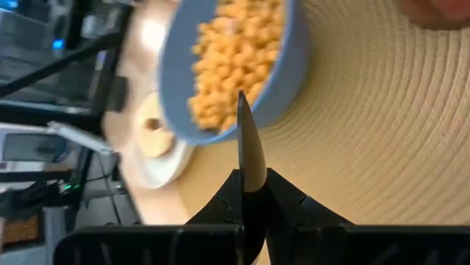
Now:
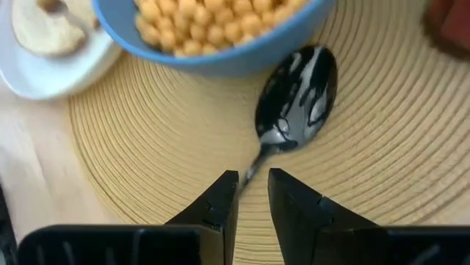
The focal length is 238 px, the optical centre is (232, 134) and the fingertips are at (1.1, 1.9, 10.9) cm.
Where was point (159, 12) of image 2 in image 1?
[203, 107]
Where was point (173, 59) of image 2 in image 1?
[219, 135]
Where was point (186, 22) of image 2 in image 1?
[221, 106]
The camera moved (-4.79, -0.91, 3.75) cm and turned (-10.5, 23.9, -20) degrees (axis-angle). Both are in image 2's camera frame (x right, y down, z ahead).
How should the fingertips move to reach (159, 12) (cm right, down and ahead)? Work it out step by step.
Match in image 1: (203, 107)
Lens distortion: small
Corrected for the turn = (203, 107) rotated by (10.5, -23.9, 20) degrees = (111, 24)
Parallax in x = 111 - 159 = -48 px
Pixels from centre = 111 - 232 = -121 px
Depth = (focal length · move right - pixels from centre · move ahead) / parallax = (238 · (-4.79) - (-121) · 3.75) / (-48) = (-1140.02 - (-453.75)) / (-48) = -686.27 / (-48) = 14.3 cm
Right of the camera = (x - centre x) · depth / focal length = (159 - 232) · 14.3 / 238 = -4.4 cm
Down from the camera = (y - centre y) · depth / focal length = (12 - 134) · 14.3 / 238 = -7.3 cm
From the fingertips = (right, down, depth) - fingertips = (-4.4, -7.3, 14.3) - (1.1, 1.9, 10.9) = (-5.5, -9.2, 3.4) cm
Between the fingers? no
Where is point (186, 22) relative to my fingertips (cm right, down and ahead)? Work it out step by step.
Match in image 1: (221, 106)
Lens distortion: small
Corrected for the turn = (221, 106) rotated by (10.5, -23.9, 20) degrees = (133, 33)
Parallax in x = 133 - 186 = -53 px
Pixels from centre = 133 - 232 = -99 px
Depth = (focal length · move right - pixels from centre · move ahead) / parallax = (238 · (-4.79) - (-99) · 3.75) / (-53) = (-1140.02 - (-371.25)) / (-53) = -768.77 / (-53) = 14.5 cm
Right of the camera = (x - centre x) · depth / focal length = (186 - 232) · 14.5 / 238 = -2.8 cm
Down from the camera = (y - centre y) · depth / focal length = (22 - 134) · 14.5 / 238 = -6.8 cm
From the fingertips = (right, down, depth) - fingertips = (-2.8, -6.8, 14.5) - (1.1, 1.9, 10.9) = (-3.9, -8.7, 3.6) cm
Between the fingers? no
